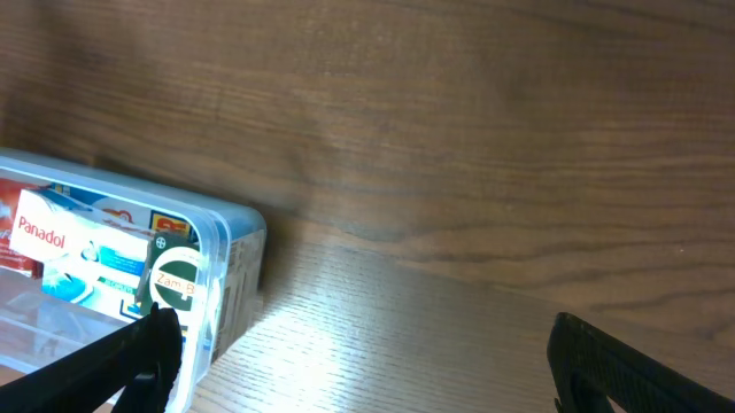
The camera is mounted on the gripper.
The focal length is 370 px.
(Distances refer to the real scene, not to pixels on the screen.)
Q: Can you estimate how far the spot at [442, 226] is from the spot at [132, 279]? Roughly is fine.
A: 0.24 meters
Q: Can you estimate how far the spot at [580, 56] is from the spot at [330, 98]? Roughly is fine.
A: 0.18 meters
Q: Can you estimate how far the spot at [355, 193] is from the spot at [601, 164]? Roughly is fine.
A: 0.18 meters
